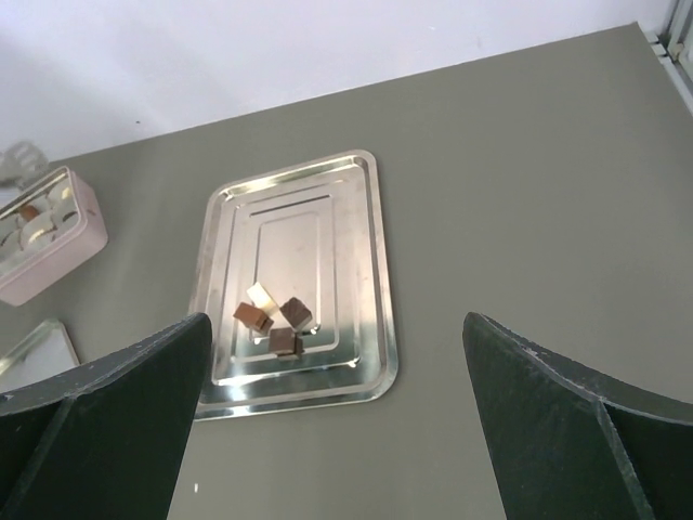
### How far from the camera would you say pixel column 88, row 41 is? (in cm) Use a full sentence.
From the lens, pixel column 88, row 41 is about 64.5 cm away.

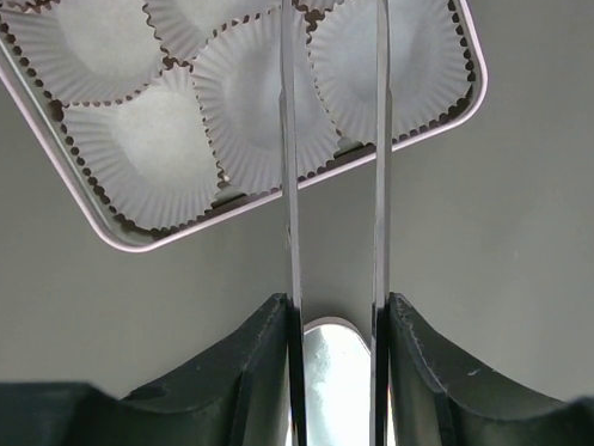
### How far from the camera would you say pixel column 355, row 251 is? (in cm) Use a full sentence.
From the lens, pixel column 355, row 251 is about 26.8 cm away.

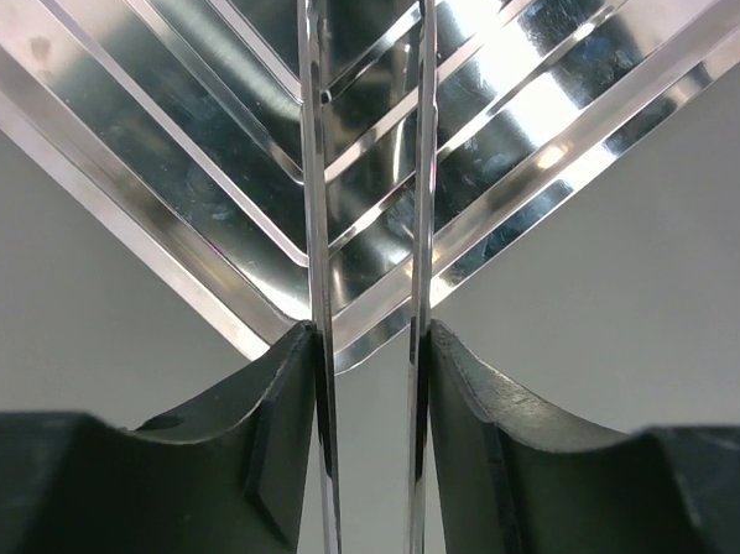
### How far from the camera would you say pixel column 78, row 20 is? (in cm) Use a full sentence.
From the lens, pixel column 78, row 20 is about 16.4 cm away.

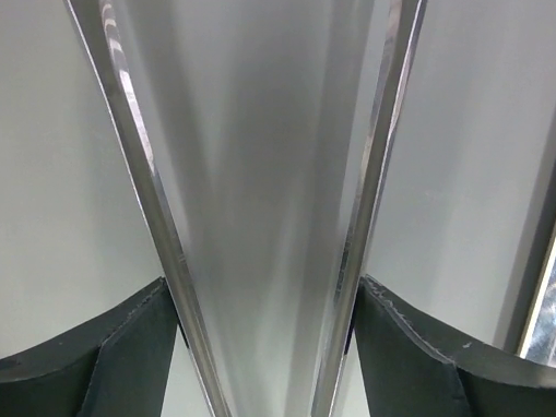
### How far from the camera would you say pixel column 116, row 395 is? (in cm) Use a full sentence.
From the lens, pixel column 116, row 395 is about 8.7 cm away.

